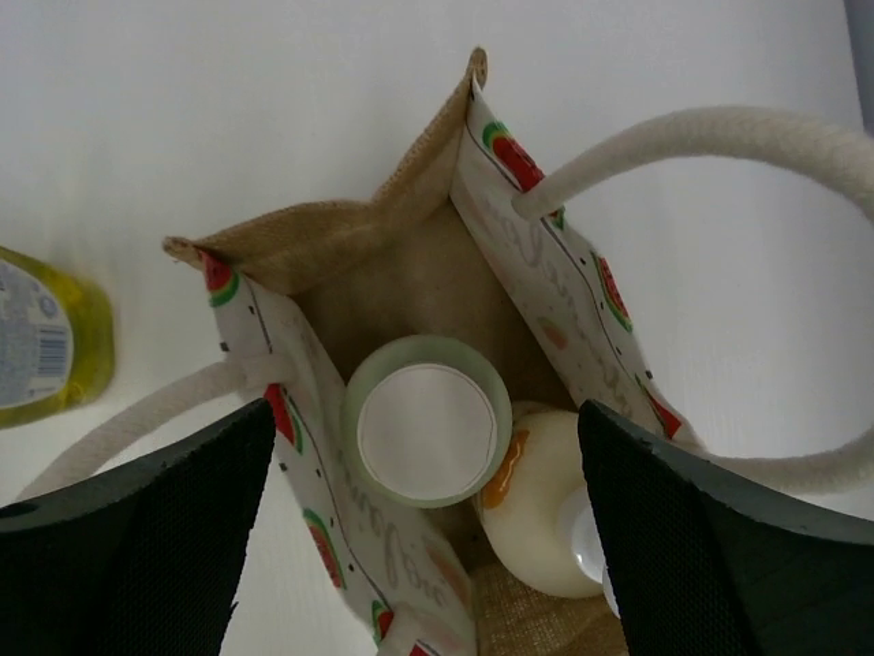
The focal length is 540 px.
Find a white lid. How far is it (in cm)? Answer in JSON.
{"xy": [426, 422], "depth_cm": 18.4}
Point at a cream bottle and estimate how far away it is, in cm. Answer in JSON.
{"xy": [533, 506], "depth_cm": 21.2}
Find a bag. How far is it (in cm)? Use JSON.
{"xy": [462, 249], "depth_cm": 34.4}
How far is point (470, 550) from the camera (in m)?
0.327
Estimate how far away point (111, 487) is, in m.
0.084
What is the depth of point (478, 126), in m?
0.204
